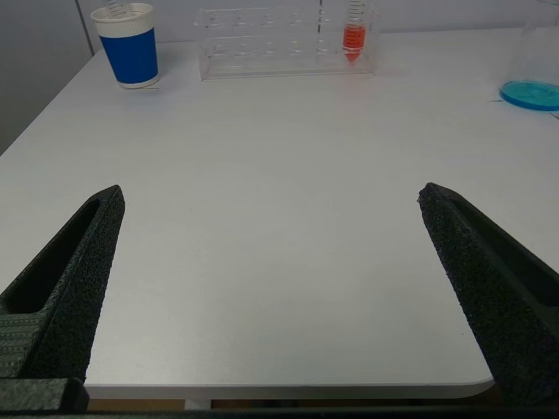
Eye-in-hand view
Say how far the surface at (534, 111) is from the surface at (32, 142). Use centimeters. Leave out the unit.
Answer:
55.9
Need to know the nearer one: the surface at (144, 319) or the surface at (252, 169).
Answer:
surface at (144, 319)
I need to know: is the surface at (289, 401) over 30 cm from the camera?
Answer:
Nope
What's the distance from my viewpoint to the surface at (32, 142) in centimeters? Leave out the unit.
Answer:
39.9
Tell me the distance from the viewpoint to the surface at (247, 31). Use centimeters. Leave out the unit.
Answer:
50.8
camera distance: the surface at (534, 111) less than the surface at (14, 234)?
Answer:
Nope
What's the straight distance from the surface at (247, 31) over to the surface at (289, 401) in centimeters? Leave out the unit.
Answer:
46.3
